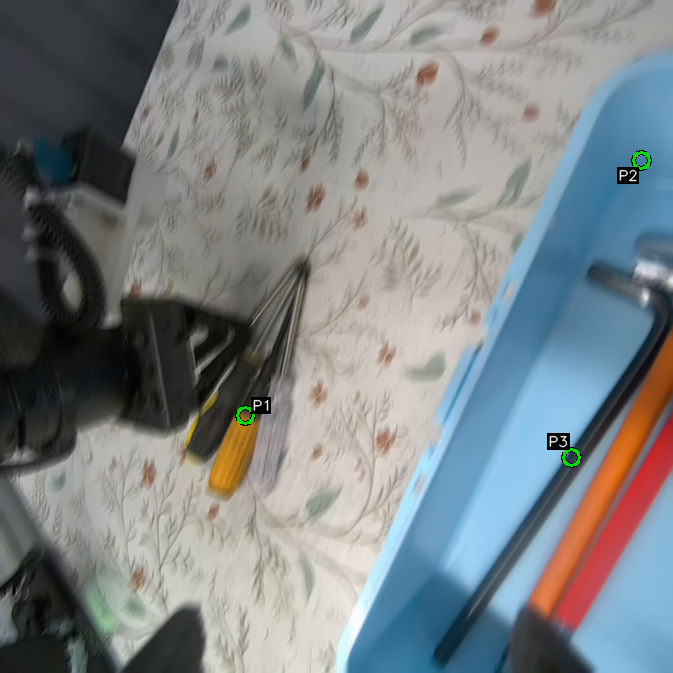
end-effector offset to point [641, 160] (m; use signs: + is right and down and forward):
0.131, -0.078, 0.159
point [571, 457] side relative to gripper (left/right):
right
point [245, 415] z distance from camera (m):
0.307
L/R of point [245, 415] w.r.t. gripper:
left
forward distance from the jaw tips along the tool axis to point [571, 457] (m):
0.109
